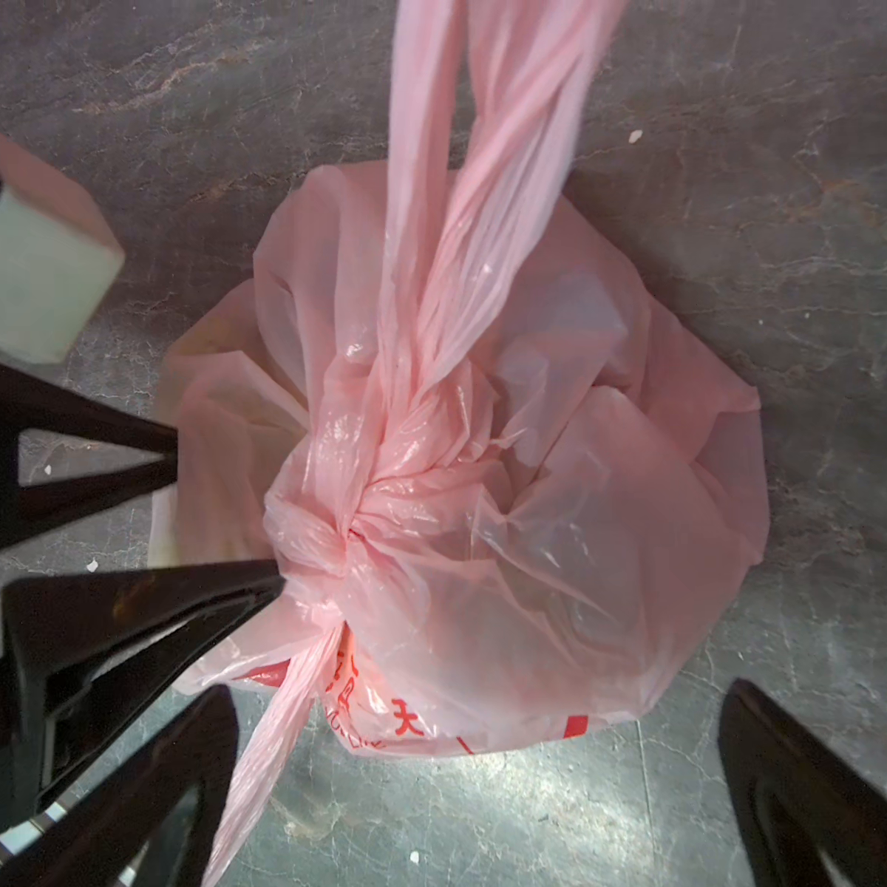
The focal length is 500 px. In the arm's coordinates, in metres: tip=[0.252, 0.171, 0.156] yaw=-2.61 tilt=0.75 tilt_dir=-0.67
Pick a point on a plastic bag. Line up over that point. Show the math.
Plastic bag: at (462, 429)
Spot straight below the gripper: (527, 656)
Gap right in the image ≈ -0.016 m
Gap up in the image ≈ 0.063 m
Image right, in the arm's axes = (cos(yaw), sin(yaw)) = (cos(-2.61), sin(-2.61)) = (-0.862, -0.507)
Image up, in the arm's axes = (-sin(yaw), cos(yaw)) = (0.507, -0.862)
Move = gap right × image right + gap up × image up = -0.016 × (-0.862, -0.507) + 0.063 × (0.507, -0.862) = (0.046, -0.046) m
Target = tip + move = (0.252, 0.171) + (0.046, -0.046) = (0.298, 0.125) m
Distance to move = √(0.046² + (-0.046)²) = 0.065 m
Already lined up (within 0.02 m)? 0.065 ≥ 0.02, so no
